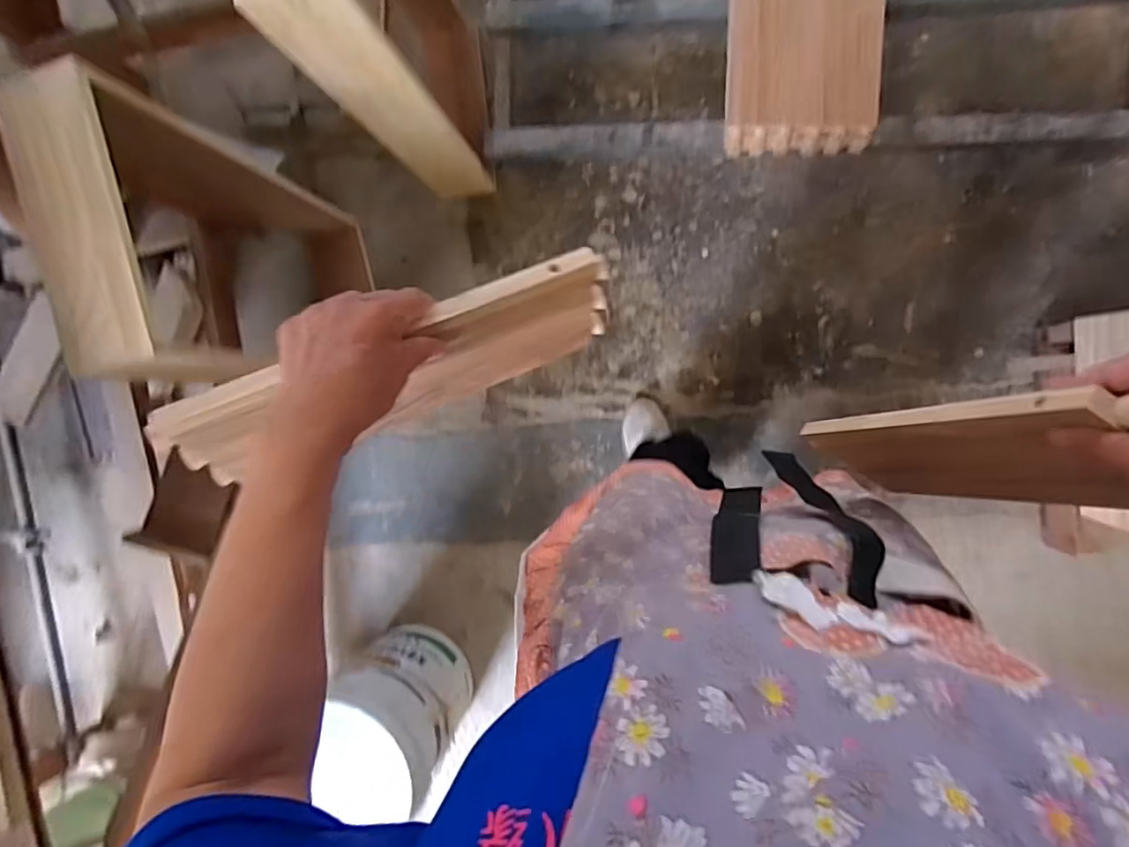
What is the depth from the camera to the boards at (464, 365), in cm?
46.7
